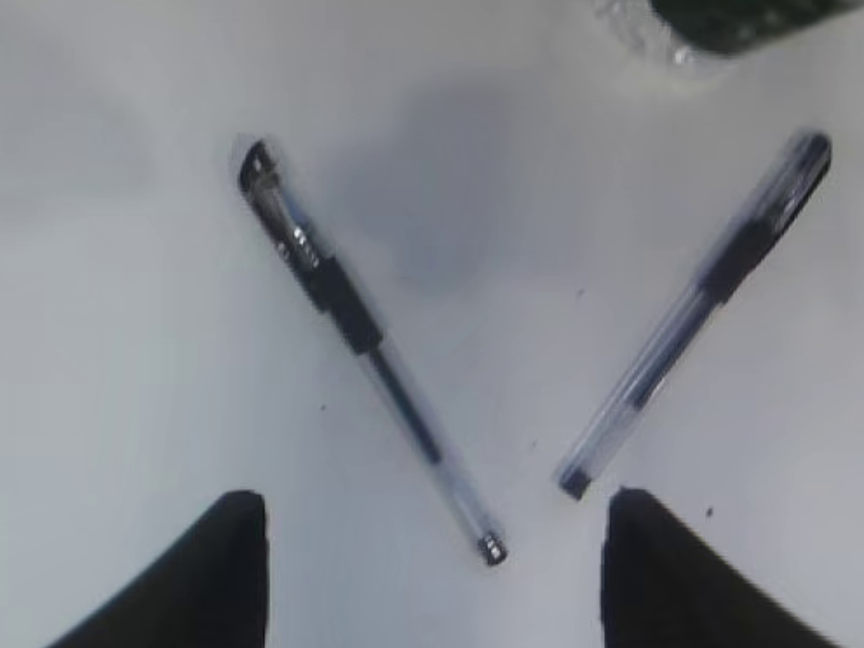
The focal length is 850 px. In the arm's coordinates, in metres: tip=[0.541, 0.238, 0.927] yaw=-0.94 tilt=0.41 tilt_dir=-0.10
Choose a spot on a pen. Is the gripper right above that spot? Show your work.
Pen: at (783, 194)
Where the gripper would land: (295, 398)
Gap right in the picture ≈ 0.169 m
Gap up in the picture ≈ 0.067 m
Picture right, in the arm's axes = (cos(yaw), sin(yaw)) = (cos(-0.94), sin(-0.94)) = (0.590, -0.808)
Picture up, in the arm's axes = (-sin(yaw), cos(yaw)) = (0.808, 0.590)
Move = gap right · picture right + gap up · picture up = 0.169 · (0.590, -0.808) + 0.067 · (0.808, 0.590) = (0.154, -0.097) m
New position = tip + move = (0.541, 0.238) + (0.154, -0.097) = (0.695, 0.141) m
Distance to move = √(0.154² + (-0.097)²) = 0.182 m
Lined up (within 0.02 m)? 0.182 ≥ 0.02, so no
